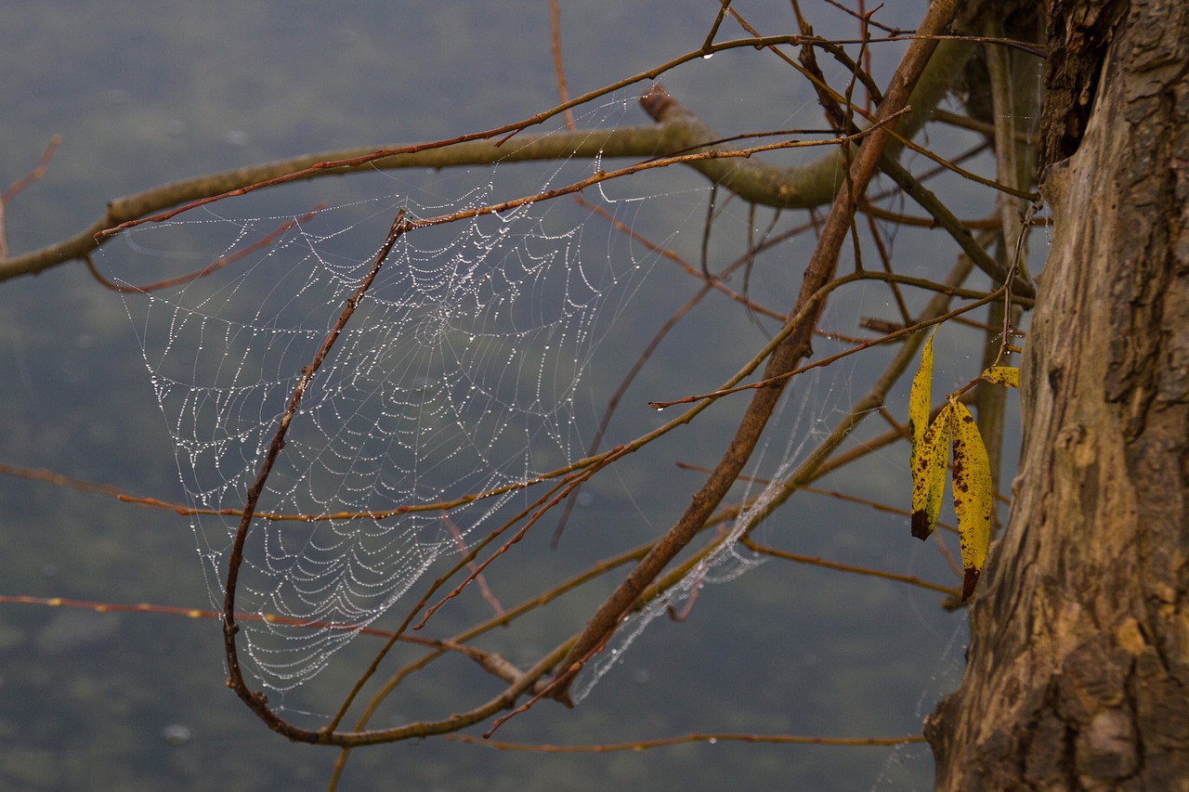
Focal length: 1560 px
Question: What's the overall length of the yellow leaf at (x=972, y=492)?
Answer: roughly 2.8 inches

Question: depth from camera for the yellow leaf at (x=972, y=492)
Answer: roughly 22.9 inches

